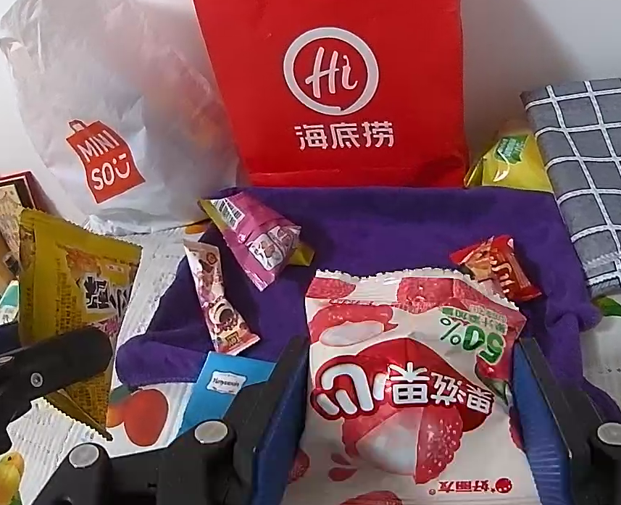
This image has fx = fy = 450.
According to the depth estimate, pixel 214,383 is 277 mm from the camera.
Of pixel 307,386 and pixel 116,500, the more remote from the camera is pixel 307,386.
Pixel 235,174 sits 498 mm from the camera.
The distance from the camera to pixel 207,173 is 474 mm.
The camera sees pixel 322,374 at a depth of 105 mm.
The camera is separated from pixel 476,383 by 99 mm.
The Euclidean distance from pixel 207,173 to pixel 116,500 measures 429 mm.
